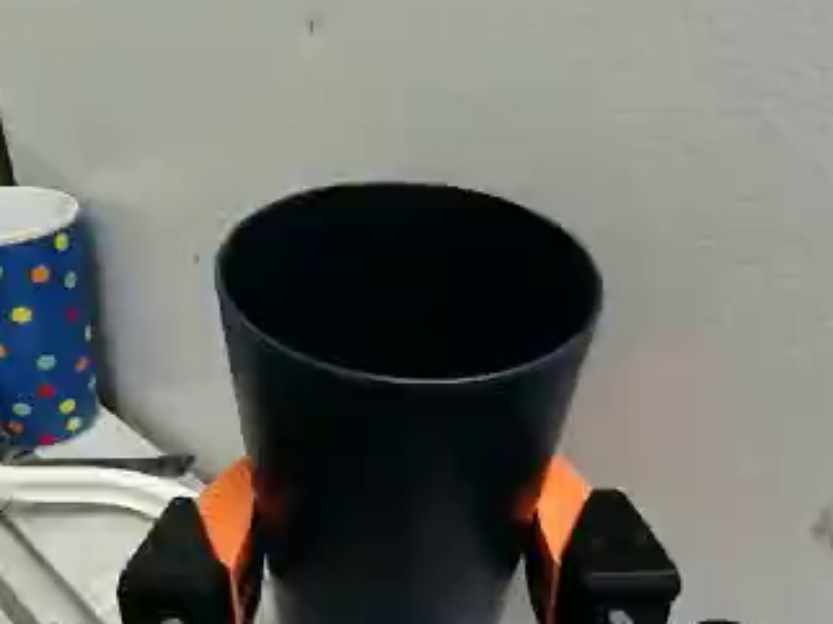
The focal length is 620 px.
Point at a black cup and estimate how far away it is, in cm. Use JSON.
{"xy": [407, 319], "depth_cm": 17.8}
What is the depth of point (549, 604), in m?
0.145
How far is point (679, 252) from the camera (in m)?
0.164
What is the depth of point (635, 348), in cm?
18.1
